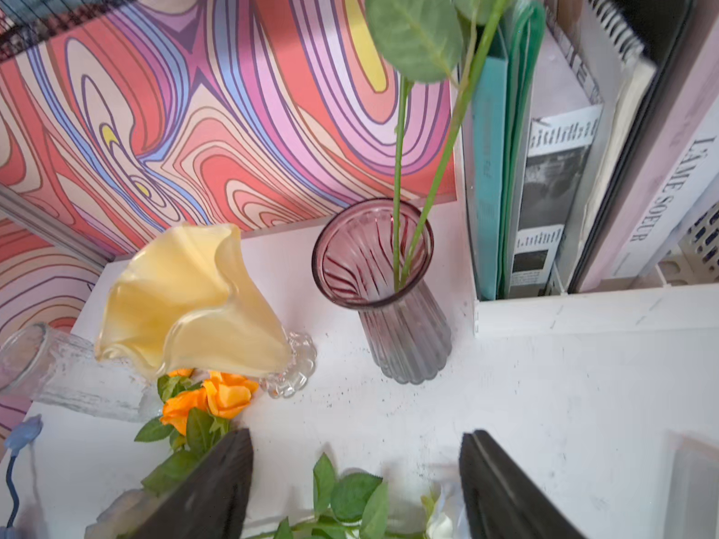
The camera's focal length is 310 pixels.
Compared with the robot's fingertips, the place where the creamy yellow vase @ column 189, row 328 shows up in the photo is higher.
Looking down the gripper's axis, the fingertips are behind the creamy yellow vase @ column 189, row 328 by 13.8 cm.
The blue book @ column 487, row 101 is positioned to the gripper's right.
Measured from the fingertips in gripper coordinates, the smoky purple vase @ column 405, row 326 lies 3.9 cm to the right, 8.3 cm down and 17.7 cm forward.
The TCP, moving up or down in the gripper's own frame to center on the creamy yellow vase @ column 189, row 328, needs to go 5.8 cm down.
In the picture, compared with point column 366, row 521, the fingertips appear higher.
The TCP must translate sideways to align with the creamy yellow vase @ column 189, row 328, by 14.0 cm to the left.
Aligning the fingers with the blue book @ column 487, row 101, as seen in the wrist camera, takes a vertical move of 9.1 cm up.
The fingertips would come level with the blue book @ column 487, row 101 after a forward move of 11.8 cm.
